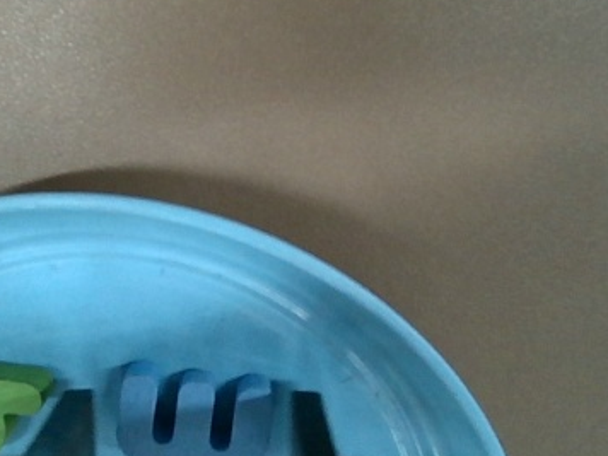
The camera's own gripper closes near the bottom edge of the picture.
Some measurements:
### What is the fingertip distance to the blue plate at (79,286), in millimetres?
50 millimetres

